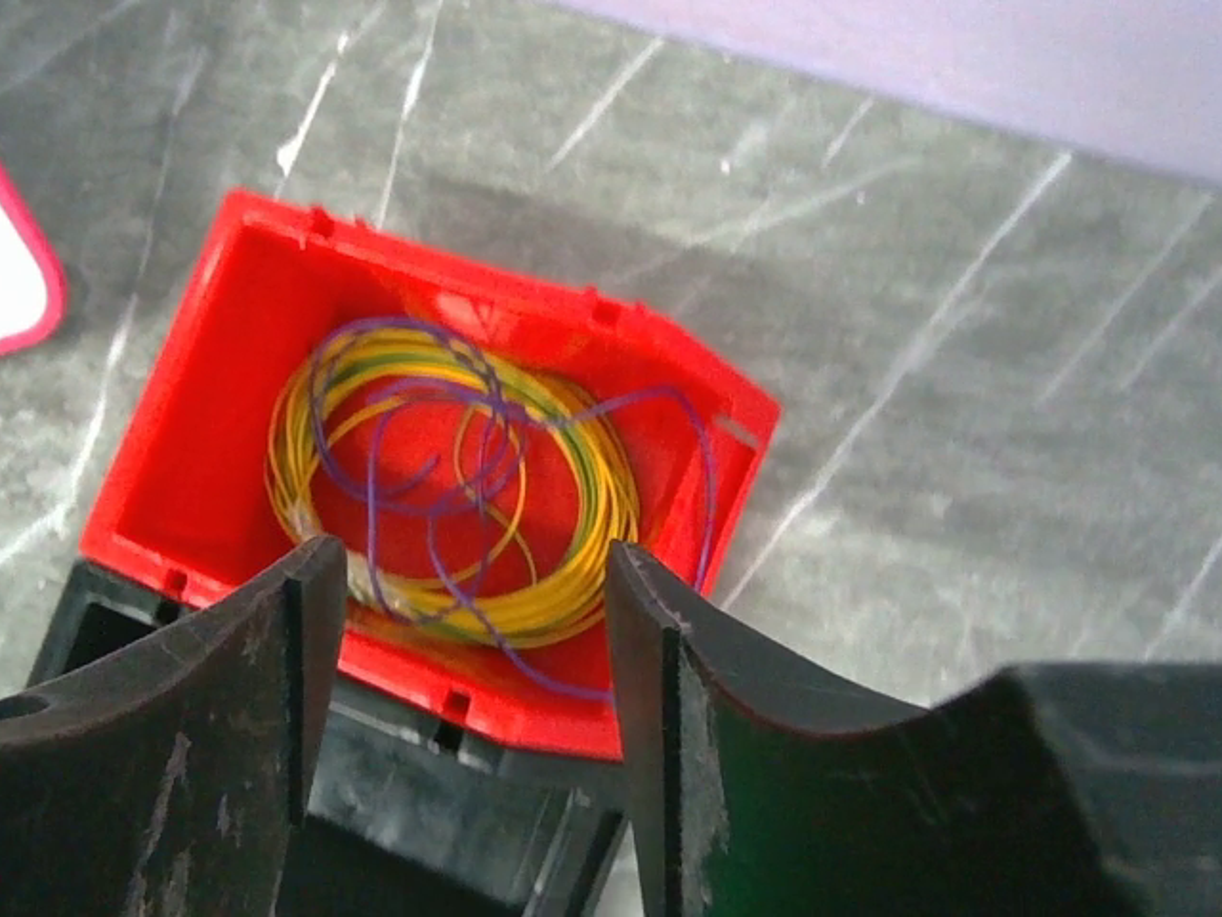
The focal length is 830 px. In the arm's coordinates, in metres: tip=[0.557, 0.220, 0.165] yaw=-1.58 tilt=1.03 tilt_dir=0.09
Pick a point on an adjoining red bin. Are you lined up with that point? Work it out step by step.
Adjoining red bin: at (302, 272)
Spot straight below the gripper: (556, 569)
Offset right in the picture ≈ -0.080 m
Offset up in the picture ≈ 0.096 m
Picture right, in the arm's axes = (cos(yaw), sin(yaw)) = (cos(-1.58), sin(-1.58)) = (-0.009, -1.000)
Picture up, in the arm's axes = (-sin(yaw), cos(yaw)) = (1.000, -0.009)
Move = offset right × picture right + offset up × picture up = -0.080 × (-0.009, -1.000) + 0.096 × (1.000, -0.009) = (0.097, 0.079) m
Target = tip + move = (0.557, 0.220) + (0.097, 0.079) = (0.654, 0.299) m
Distance to move = √(0.097² + 0.079²) = 0.125 m
Lined up (within 0.02 m)? 0.125 ≥ 0.02, so no
